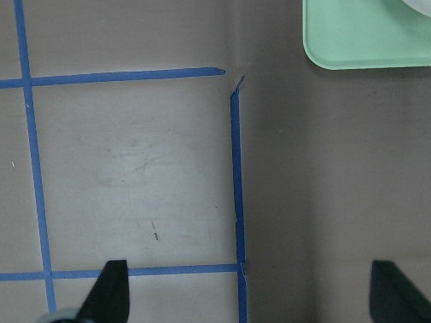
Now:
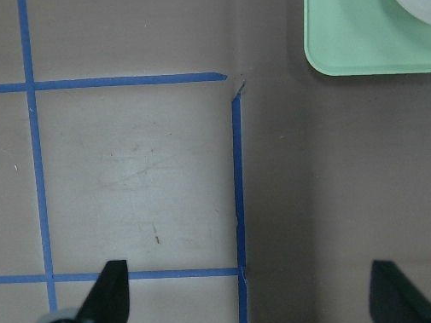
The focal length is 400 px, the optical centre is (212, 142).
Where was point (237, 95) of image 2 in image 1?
[236, 90]
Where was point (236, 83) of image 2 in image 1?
[235, 77]
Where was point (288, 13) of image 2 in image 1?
[287, 6]
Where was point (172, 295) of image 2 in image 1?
[172, 292]
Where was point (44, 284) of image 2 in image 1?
[43, 281]
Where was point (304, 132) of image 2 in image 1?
[303, 127]
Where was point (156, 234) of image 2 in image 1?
[155, 231]
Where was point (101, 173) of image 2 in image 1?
[99, 169]
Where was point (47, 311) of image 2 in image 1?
[46, 310]
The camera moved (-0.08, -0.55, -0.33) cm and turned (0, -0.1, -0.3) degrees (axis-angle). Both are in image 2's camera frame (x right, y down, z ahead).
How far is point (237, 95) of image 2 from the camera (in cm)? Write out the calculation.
In image 1: (236, 90)
Lens distortion: small
Without the rotation = (236, 90) rotated by (0, 0.1, 0.3) degrees = (237, 90)
Shift in y = 90 − 95 = -5 px, too small to triangulate
Estimated depth ≈ 46.7 cm
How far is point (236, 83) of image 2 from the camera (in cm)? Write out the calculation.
In image 1: (235, 77)
Lens distortion: small
Without the rotation = (235, 77) rotated by (0, 0.1, 0.3) degrees = (236, 77)
Shift in y = 77 − 83 = -6 px, too small to triangulate
Estimated depth ≈ 46.6 cm
